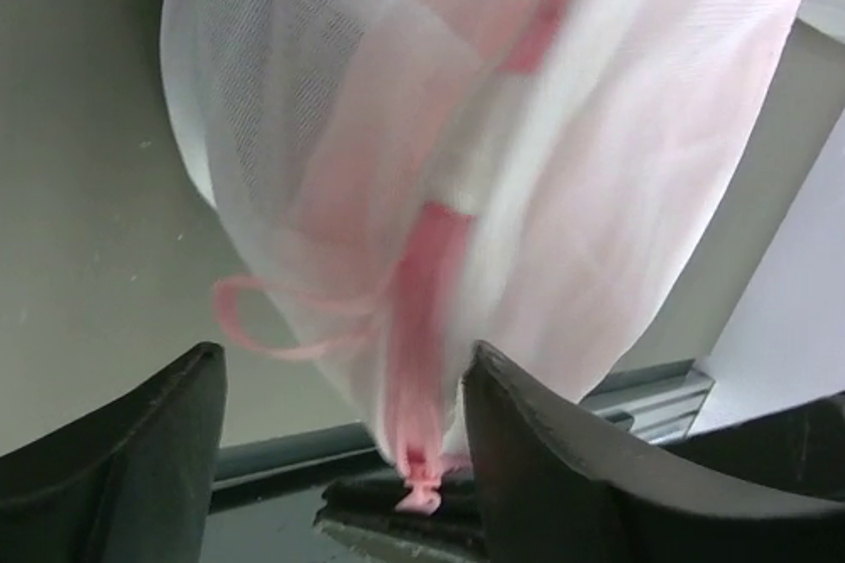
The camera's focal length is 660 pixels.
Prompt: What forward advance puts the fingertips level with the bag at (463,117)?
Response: 0.03 metres

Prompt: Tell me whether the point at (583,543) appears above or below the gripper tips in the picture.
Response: below

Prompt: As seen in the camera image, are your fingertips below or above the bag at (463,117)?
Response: below

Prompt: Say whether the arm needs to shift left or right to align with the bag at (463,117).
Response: right

